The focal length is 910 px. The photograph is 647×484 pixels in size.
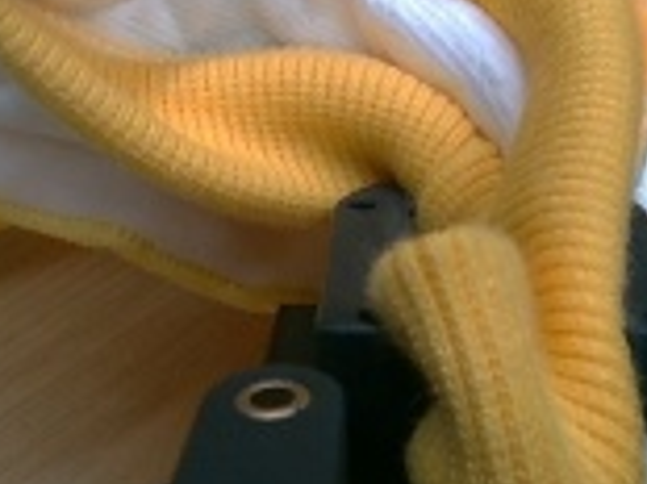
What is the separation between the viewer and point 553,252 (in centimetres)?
7.3

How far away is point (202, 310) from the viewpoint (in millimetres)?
198

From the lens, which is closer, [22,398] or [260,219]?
[260,219]

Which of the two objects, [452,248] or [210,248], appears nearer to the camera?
[452,248]

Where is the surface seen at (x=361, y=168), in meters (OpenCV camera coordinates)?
(0.004, -0.008, 0.097)

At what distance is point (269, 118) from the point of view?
95 mm

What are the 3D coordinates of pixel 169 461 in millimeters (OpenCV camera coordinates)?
(-30, 42, 180)

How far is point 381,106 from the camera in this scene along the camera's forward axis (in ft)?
0.30

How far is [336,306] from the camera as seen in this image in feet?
0.26

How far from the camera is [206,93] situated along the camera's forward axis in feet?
0.31

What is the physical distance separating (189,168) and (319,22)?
0.02 m

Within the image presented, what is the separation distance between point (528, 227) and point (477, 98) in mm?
20

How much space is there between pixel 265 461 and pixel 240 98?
4.3 cm

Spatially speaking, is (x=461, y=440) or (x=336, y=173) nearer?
(x=461, y=440)

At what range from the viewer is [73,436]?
181 millimetres

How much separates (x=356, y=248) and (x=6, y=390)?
0.12 meters

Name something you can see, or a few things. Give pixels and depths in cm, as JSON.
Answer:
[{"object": "garment", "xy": [198, 43], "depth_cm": 9.7}]

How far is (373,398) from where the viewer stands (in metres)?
0.08
